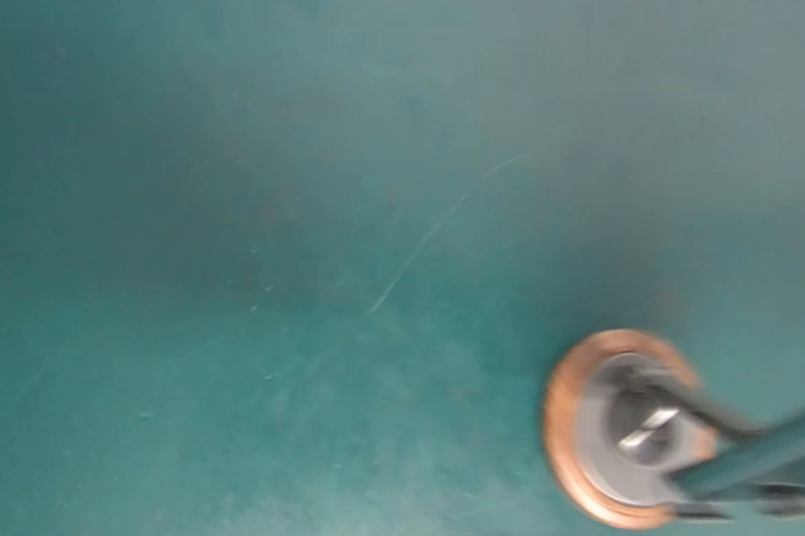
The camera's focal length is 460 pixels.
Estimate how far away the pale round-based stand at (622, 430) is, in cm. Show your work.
Physical size ≈ 9.6 cm
Endpoints: (576, 504), (674, 348)
Size in pixels = √((674 - 576)² + (504 - 348)²) = 184 px
Depth = focal length × physical size / size in pixels = 460 × 9.6 / 184 = 24.0 cm
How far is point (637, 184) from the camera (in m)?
0.26
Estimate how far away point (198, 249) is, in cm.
21.2
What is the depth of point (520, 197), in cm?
24.7
